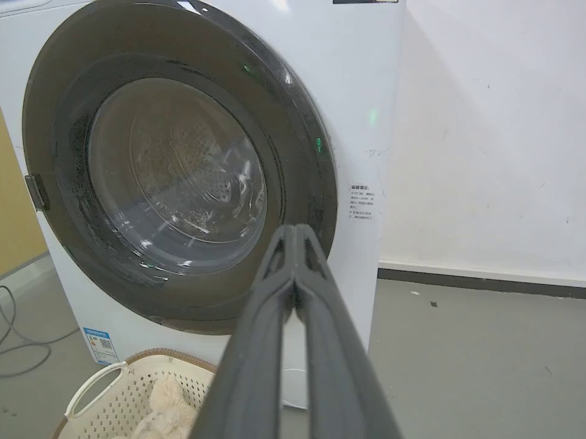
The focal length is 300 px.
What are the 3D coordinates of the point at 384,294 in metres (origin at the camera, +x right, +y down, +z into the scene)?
(0.292, 0.241, 0.953)

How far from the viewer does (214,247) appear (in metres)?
0.525

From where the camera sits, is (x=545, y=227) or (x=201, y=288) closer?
(x=201, y=288)

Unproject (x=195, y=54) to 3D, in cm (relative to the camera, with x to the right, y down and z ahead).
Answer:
(-11.2, -18.9, 33.6)

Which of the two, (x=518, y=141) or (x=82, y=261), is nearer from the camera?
(x=82, y=261)

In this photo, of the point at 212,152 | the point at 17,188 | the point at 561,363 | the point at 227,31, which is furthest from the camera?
the point at 17,188

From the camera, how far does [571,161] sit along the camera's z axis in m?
0.737

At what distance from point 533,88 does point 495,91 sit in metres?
0.083

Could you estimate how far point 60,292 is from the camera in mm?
992

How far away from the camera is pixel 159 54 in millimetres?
348

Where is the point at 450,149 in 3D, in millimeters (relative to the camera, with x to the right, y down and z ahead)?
(414, -184, 785)

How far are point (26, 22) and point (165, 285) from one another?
0.436 m

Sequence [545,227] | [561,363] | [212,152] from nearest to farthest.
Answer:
[212,152] → [561,363] → [545,227]

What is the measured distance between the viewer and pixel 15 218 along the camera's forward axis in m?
0.965

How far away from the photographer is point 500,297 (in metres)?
0.916

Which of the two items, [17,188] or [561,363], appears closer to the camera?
[561,363]

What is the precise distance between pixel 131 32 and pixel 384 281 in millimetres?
940

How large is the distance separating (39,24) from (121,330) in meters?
0.552

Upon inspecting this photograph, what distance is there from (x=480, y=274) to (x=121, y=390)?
38.62 inches

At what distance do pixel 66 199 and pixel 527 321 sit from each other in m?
1.135

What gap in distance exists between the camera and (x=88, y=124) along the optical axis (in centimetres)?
43.9

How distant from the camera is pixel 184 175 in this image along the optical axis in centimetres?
49.1

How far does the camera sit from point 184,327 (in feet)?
1.626
